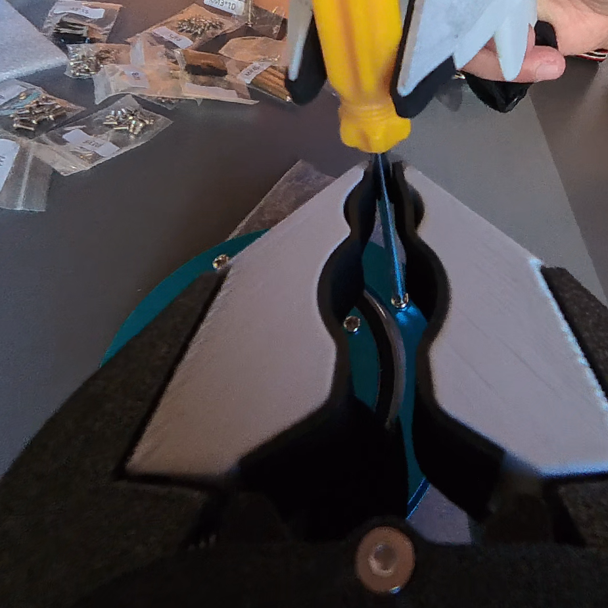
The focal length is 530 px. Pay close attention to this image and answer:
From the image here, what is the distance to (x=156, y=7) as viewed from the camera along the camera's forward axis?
382 mm

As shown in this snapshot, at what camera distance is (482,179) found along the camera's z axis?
289mm

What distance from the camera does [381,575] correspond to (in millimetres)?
56

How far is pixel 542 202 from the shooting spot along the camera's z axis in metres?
0.281

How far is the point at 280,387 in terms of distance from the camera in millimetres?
78

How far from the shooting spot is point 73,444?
0.249 feet

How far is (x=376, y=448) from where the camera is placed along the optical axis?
16.3 centimetres

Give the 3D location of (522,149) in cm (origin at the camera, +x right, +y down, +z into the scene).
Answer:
(14.2, -10.0, 30.8)

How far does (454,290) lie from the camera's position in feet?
0.291

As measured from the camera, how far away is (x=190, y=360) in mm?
84

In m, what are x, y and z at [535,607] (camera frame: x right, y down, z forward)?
(0.022, 0.027, 0.050)
